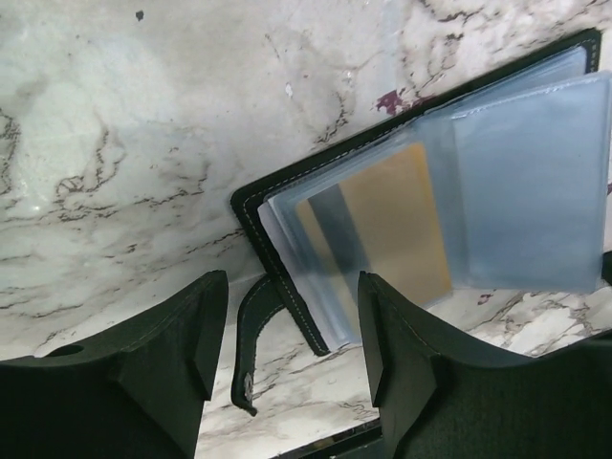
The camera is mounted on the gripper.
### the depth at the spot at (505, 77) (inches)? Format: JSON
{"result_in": 6}

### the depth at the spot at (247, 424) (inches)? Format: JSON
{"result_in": 8}

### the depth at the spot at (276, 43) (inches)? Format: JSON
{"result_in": 5}

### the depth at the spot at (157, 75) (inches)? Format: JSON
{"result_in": 4}

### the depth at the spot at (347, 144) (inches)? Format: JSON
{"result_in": 5}

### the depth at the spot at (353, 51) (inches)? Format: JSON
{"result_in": 5}

